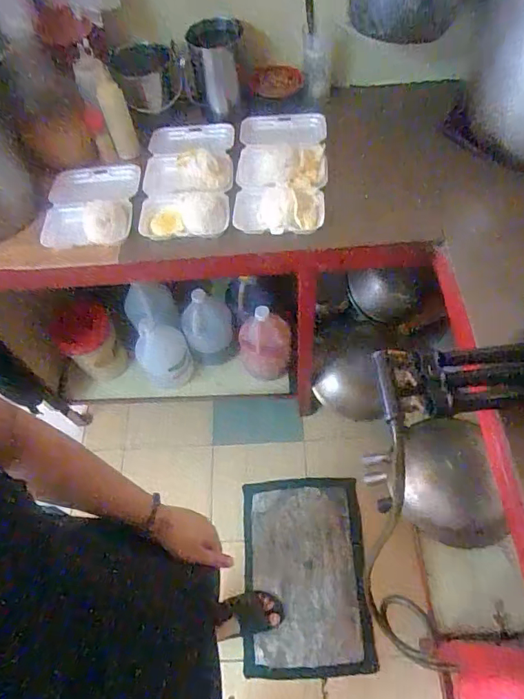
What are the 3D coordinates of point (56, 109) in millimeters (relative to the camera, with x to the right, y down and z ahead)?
(-443, -517, 1022)

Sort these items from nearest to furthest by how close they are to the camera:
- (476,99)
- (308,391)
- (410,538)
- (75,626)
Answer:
1. (75,626)
2. (476,99)
3. (410,538)
4. (308,391)

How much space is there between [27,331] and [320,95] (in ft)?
3.477

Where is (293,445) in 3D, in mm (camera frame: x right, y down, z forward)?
(105, 321, 1585)

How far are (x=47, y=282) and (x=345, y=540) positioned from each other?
1063 millimetres

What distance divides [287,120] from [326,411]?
2.849 ft

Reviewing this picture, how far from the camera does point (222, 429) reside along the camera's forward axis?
1.617 m

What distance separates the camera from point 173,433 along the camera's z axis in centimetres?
162.2

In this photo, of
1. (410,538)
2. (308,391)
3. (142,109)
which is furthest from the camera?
(308,391)

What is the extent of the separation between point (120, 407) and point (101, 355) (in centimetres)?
21.8

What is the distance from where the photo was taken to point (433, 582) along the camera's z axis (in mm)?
1270

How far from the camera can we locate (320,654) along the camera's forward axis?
1302 mm

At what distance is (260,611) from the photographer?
1358 millimetres

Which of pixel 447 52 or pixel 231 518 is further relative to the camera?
pixel 231 518

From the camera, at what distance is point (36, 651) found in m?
0.518

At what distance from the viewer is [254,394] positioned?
1.569 m

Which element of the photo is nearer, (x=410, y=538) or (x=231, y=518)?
(x=410, y=538)

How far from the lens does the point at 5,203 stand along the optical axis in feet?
3.256

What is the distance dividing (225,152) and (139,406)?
35.58 inches

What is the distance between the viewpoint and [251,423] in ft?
5.253

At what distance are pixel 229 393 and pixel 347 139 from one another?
0.845 meters

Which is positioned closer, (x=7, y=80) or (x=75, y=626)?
(x=75, y=626)

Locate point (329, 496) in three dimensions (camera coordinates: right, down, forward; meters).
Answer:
(0.211, 0.463, 1.493)
